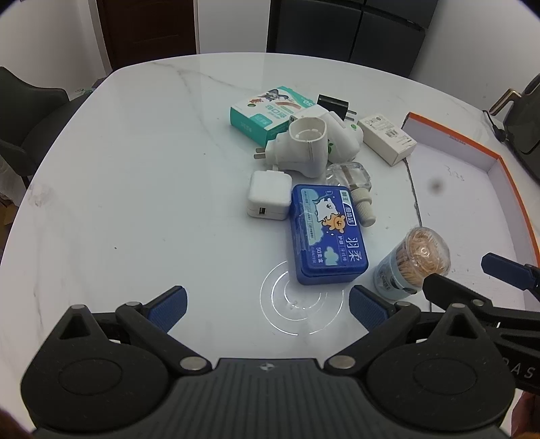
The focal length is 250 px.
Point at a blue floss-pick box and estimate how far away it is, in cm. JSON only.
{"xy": [325, 233], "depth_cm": 20.3}
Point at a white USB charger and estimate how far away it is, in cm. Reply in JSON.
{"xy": [268, 194], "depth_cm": 22.3}
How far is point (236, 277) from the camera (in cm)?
20.9
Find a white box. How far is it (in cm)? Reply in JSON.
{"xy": [386, 138], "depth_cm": 28.7}
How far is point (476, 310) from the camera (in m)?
0.080
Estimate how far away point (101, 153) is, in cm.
27.2
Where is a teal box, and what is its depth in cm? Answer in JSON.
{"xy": [266, 115], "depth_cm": 27.7}
